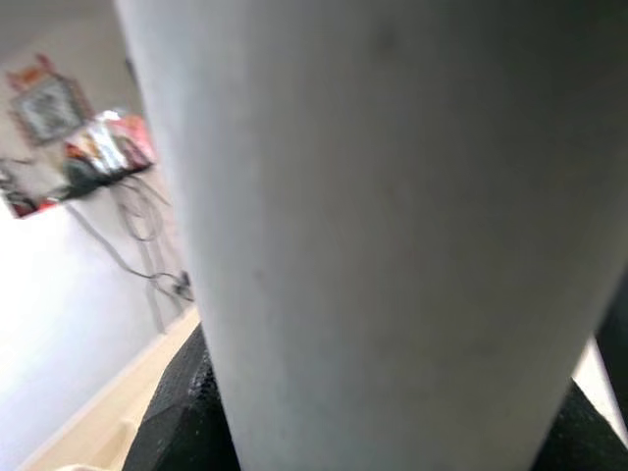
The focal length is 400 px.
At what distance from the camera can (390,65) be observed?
3.7 centimetres

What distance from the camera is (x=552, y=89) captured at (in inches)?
1.46

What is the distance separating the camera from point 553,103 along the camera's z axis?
0.123 feet

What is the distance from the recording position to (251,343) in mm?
55

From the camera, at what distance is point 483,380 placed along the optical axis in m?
0.05

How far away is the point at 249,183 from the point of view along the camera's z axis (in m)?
0.04

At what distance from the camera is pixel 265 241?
0.05 m

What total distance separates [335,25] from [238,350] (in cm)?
4.4

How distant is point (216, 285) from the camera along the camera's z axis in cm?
5.3

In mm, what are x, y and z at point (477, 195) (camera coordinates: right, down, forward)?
(17, -3, 41)

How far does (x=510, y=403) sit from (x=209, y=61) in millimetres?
58

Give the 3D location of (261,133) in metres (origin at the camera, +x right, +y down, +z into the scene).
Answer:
(-0.006, -0.010, 0.041)

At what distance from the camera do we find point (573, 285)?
0.05 metres

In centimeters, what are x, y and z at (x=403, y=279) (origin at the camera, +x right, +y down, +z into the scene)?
(1.0, 0.6, 4.5)

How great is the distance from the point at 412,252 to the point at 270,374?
2.8 centimetres

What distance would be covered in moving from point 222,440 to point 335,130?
0.173ft

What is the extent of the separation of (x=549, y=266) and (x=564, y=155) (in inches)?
0.51

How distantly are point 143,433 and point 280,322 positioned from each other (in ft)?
0.11
